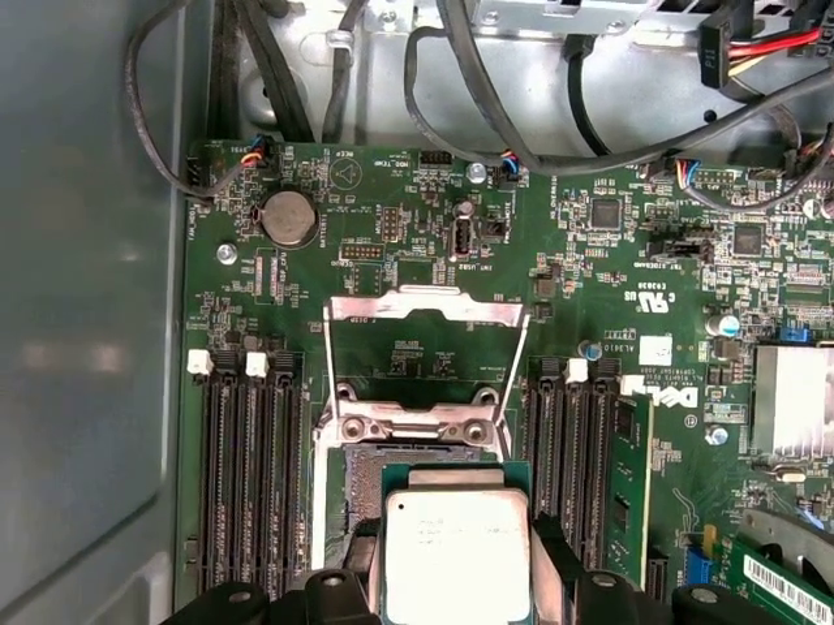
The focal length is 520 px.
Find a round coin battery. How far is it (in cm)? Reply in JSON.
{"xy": [288, 218], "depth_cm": 19.0}
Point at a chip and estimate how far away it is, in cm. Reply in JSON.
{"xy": [455, 554], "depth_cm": 13.1}
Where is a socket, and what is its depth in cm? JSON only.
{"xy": [352, 482], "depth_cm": 19.5}
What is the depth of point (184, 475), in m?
0.195
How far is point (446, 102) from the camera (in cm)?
21.2
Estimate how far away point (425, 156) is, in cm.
19.5
